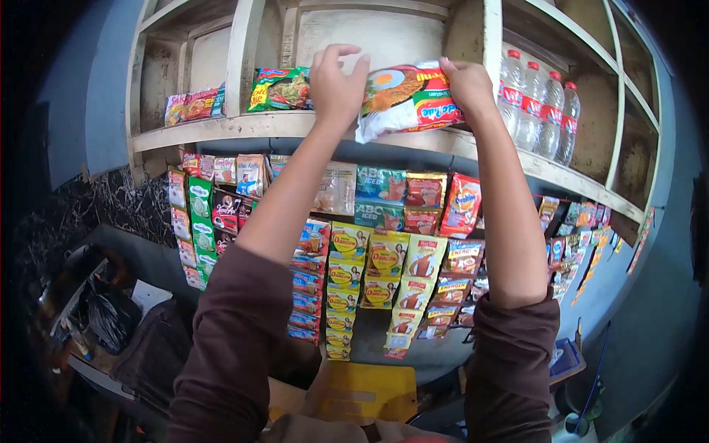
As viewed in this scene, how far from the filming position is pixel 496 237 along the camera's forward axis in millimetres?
206

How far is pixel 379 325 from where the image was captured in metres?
1.024

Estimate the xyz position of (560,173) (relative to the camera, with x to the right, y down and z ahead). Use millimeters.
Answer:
(384, -106, 299)

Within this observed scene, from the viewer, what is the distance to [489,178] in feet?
0.663

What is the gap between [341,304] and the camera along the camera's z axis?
0.641m

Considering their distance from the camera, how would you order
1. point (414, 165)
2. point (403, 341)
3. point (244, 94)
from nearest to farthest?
point (244, 94) → point (414, 165) → point (403, 341)

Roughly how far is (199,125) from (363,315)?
97.0 centimetres

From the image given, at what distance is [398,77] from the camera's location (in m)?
0.236

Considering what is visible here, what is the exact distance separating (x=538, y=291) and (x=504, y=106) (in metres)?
0.388

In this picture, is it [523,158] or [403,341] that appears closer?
[523,158]

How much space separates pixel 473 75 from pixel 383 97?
11.2 centimetres

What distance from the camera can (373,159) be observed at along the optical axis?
62.0cm

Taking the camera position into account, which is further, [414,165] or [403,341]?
[403,341]

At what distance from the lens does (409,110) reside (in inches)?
9.21

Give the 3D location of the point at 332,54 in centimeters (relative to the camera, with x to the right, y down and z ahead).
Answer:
(-3.5, -21.7, 21.9)

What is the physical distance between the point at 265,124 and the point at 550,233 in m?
0.779

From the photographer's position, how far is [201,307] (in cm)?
18.5

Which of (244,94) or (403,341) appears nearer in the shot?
(244,94)

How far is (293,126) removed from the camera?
1.013 feet

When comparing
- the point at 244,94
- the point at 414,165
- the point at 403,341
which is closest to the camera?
the point at 244,94

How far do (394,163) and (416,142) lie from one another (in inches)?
12.75

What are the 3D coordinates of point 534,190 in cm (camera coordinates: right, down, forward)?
(57.1, -12.6, 58.0)

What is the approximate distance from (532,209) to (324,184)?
0.397 meters
